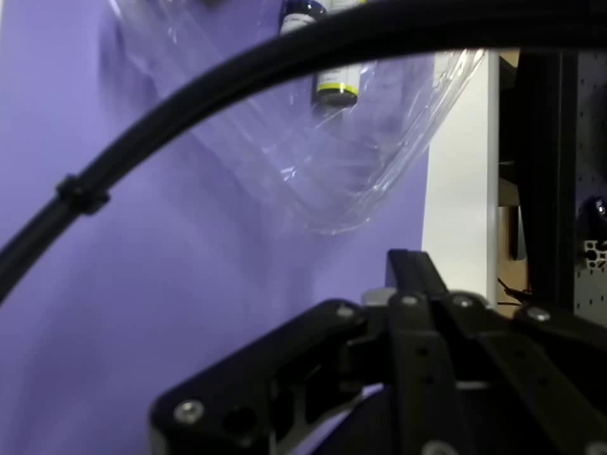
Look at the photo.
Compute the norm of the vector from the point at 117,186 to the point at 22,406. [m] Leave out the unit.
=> 0.093
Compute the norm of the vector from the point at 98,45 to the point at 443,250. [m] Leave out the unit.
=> 0.259
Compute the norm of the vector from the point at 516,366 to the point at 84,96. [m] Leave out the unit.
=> 0.188
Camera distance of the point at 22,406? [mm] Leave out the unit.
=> 185
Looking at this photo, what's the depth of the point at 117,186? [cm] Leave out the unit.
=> 20.4
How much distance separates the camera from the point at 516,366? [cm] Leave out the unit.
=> 9.1
